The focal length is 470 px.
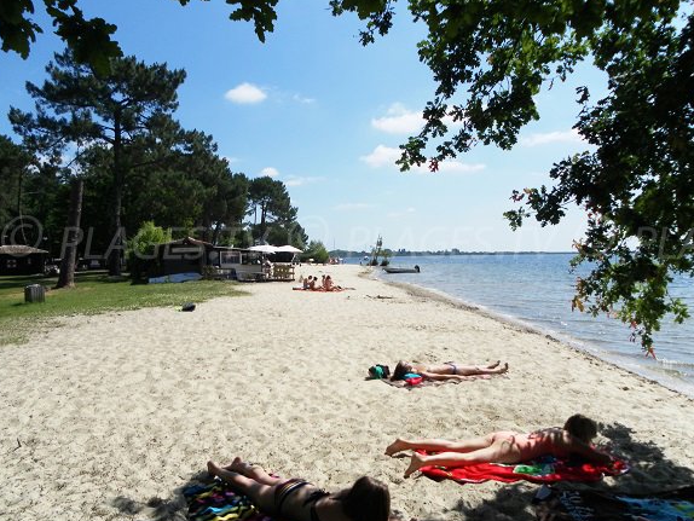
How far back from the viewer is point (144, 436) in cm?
497

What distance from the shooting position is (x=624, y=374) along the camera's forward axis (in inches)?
350

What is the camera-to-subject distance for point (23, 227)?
45220mm

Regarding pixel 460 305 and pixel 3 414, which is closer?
pixel 3 414

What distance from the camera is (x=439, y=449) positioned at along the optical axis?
14.7ft

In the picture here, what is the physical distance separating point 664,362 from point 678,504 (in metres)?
8.94

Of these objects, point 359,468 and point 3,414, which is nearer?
point 359,468

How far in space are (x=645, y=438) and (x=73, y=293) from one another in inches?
846

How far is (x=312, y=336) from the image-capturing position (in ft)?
34.8

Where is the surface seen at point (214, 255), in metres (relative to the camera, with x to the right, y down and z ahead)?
(-8.77, -0.31, 31.04)

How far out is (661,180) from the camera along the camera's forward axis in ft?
13.4

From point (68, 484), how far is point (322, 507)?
90.8 inches

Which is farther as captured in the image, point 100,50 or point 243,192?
point 243,192

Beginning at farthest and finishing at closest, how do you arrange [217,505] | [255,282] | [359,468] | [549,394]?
[255,282] > [549,394] > [359,468] > [217,505]

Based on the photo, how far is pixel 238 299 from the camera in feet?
59.1

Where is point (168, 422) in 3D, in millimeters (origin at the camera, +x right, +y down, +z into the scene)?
(-2056, 1868, 5381)

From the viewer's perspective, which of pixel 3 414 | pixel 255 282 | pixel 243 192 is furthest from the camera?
pixel 243 192

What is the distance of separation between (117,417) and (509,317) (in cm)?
1658

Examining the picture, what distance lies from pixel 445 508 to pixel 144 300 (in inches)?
618

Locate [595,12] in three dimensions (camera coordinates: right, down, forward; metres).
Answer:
(1.44, -1.43, 2.74)

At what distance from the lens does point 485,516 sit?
3625 mm

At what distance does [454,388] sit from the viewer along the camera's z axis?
22.9 feet

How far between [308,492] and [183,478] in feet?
4.47
